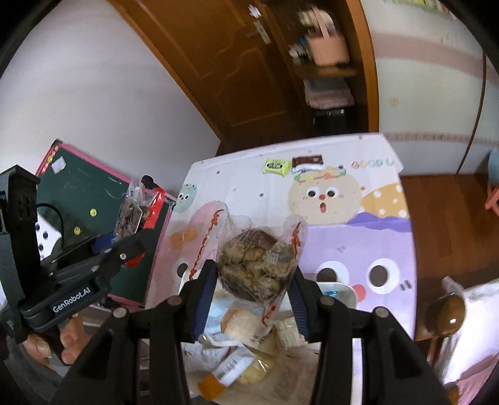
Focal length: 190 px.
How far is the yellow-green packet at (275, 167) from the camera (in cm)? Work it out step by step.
Actual size ≈ 7.7 cm
Endpoints: (263, 166), (291, 169)
Apparent size = √((291 - 263)² + (169 - 166)²) = 28 px
Depth = focal length · actual size / apparent size = 190 · 7.7 / 28 = 52.2 cm
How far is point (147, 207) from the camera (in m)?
0.152
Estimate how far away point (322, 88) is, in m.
0.914
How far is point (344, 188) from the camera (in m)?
0.390
